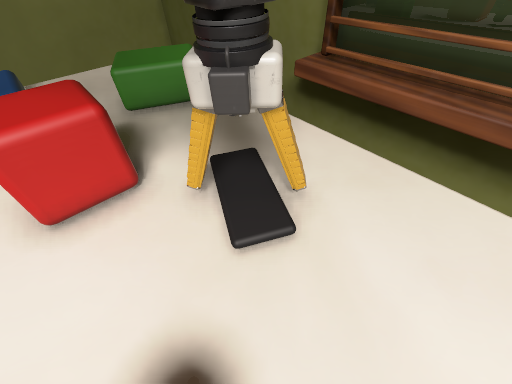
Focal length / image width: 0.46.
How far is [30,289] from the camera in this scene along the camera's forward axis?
0.853 feet

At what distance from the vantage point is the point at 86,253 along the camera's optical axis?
11.38 inches

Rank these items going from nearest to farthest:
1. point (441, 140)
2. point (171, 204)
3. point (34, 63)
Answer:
1. point (171, 204)
2. point (441, 140)
3. point (34, 63)

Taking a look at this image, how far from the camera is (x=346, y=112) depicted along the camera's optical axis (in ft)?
2.901

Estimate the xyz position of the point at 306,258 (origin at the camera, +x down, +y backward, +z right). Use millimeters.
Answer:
(74, -275, 56)

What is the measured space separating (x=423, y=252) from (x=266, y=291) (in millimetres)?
182

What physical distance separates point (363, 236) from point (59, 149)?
1.183 feet

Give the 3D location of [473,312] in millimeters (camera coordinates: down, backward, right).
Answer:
(113, -230, 203)

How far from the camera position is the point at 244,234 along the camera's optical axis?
283mm

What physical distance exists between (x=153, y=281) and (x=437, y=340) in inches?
10.78

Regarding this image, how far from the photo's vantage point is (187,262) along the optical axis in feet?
0.907

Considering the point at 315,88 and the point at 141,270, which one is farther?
the point at 315,88

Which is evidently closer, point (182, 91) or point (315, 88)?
point (182, 91)

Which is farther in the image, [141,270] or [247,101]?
[141,270]

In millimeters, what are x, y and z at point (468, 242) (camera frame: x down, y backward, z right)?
(58, -283, 244)

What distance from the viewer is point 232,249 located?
0.286m

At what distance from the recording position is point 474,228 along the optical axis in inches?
11.66

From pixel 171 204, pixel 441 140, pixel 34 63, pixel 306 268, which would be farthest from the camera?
pixel 34 63

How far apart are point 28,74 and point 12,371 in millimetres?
1603

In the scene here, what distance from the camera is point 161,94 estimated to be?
0.535 meters

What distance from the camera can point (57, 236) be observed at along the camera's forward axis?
1.011 feet

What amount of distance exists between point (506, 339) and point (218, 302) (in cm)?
25.7

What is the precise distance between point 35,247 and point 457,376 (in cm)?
44.7
